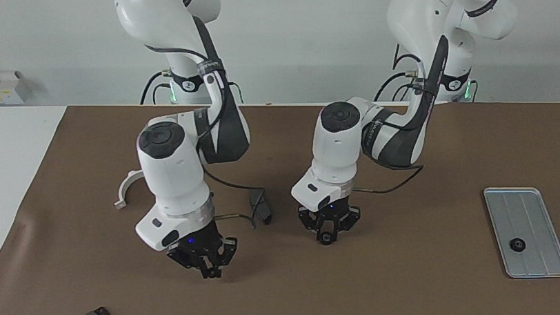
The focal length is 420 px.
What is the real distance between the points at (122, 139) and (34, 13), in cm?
91.4
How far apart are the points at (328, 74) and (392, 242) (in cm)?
116.4
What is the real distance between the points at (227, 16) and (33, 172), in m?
0.955
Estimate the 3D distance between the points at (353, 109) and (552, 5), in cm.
144.0
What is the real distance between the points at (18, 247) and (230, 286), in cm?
49.5
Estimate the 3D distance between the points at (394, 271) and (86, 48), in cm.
161.3
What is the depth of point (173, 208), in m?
0.680
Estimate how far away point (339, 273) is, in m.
0.939
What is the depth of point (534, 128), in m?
1.204
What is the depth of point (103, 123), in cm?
119.0
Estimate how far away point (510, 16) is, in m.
1.090
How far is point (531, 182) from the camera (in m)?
1.092
